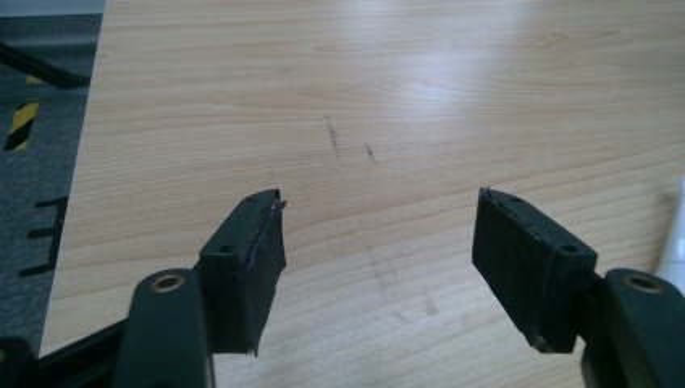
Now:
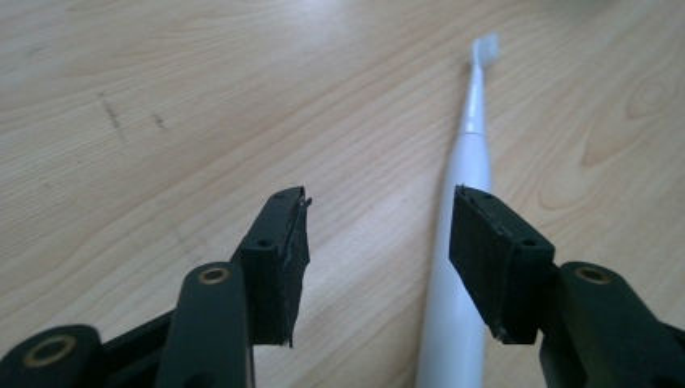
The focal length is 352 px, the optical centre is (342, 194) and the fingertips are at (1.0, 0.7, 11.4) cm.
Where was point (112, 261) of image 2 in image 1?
[310, 257]
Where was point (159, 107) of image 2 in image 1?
[371, 141]
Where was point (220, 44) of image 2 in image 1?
[429, 107]
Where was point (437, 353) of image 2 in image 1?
out of view
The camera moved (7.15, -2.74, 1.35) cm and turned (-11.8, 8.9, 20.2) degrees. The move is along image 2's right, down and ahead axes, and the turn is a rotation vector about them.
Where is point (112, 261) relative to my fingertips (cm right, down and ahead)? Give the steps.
Same point in image 1: (310, 257)
Lens distortion: small
Corrected for the turn = (310, 257) rotated by (11.8, -8.9, -20.2) degrees = (267, 203)
Parallax in x = 267 - 112 = 155 px
Pixels from centre = 267 - 342 = -75 px
Depth = (focal length * move right - pixels from centre * move ahead) / parallax = (352 * 7.15 - (-75) * 1.35) / 155 = (2516.8 - (-101.25)) / 155 = 2618.05 / 155 = 16.9 cm
Right of the camera ≈ -11.2 cm
Down from the camera ≈ 3.2 cm
Offset = (right, down, depth) - fingertips = (-11.2, 3.2, 16.9) - (1.0, 0.7, 11.4) = (-12.2, 2.5, 5.5) cm
Is that point where the fingertips would close? no
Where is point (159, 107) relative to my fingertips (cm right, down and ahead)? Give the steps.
Same point in image 1: (371, 141)
Lens distortion: small
Corrected for the turn = (371, 141) rotated by (11.8, -8.9, -20.2) degrees = (283, 67)
Parallax in x = 283 - 159 = 124 px
Pixels from centre = 283 - 342 = -59 px
Depth = (focal length * move right - pixels from centre * move ahead) / parallax = (352 * 7.15 - (-59) * 1.35) / 124 = (2516.8 - (-79.65)) / 124 = 2596.45 / 124 = 20.9 cm
Right of the camera ≈ -11.0 cm
Down from the camera ≈ -5.2 cm
Offset = (right, down, depth) - fingertips = (-11.0, -5.2, 20.9) - (1.0, 0.7, 11.4) = (-12.0, -5.9, 9.5) cm
Is that point where the fingertips would close? no
